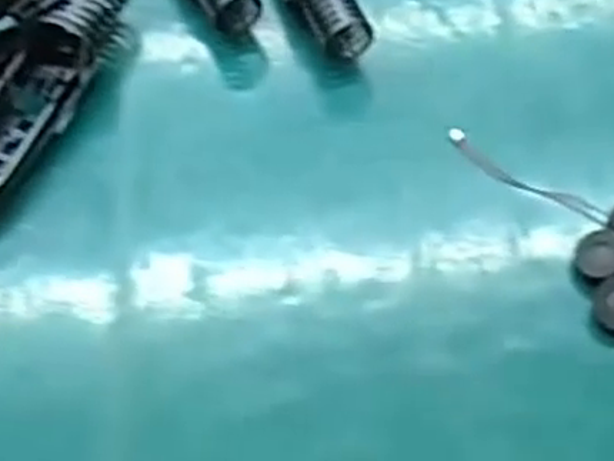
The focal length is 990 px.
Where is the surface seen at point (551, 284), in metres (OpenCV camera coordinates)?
(0.097, 0.022, 0.392)

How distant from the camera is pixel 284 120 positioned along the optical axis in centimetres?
43.7

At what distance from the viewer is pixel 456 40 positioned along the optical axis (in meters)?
0.452

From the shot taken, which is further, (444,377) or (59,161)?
(59,161)

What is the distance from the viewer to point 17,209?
0.422 m

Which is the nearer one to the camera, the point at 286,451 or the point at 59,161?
the point at 286,451

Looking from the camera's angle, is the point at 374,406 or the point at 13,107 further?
the point at 13,107

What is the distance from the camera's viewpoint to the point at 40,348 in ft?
1.250

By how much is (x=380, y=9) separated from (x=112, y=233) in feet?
0.531

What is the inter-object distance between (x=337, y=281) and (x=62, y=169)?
0.432 ft

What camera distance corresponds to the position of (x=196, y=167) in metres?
0.422

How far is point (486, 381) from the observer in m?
0.371

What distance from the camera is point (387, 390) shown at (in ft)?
1.224

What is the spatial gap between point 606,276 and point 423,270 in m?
0.071

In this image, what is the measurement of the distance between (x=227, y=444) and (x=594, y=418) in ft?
0.446

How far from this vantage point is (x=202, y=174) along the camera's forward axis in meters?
0.420

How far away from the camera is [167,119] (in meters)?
0.438

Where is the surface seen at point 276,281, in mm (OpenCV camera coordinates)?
(-12, 20, 395)

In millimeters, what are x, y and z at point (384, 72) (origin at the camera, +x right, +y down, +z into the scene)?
(35, -71, 446)

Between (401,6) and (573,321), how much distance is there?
171 mm

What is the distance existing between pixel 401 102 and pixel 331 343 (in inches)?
4.74
